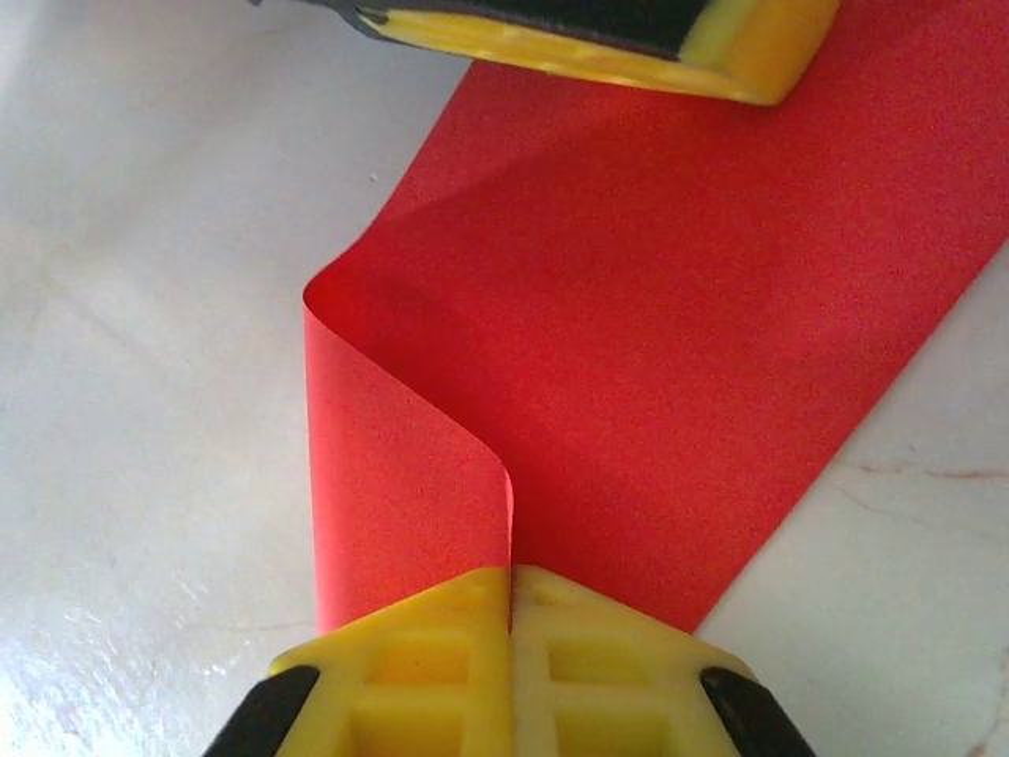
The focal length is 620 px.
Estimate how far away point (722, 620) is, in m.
0.092
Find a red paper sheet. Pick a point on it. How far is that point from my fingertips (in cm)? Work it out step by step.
Where the fingertips would meet: at (510, 600), depth ≈ 9.4 cm
Red paper sheet: at (639, 303), depth ≈ 10.4 cm
Ahead = object depth − fingertip depth = 10.4 − 9.4 = 1.0 cm
Right of the fingertips ≈ 2.2 cm
Down from the fingertips ≈ -4.6 cm
Distance = √(ahead² + right² + down²) = √(1.0² + 2.2² + (-4.6)²) = 5.2 cm
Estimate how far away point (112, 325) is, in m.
0.181
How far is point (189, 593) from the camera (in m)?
0.149
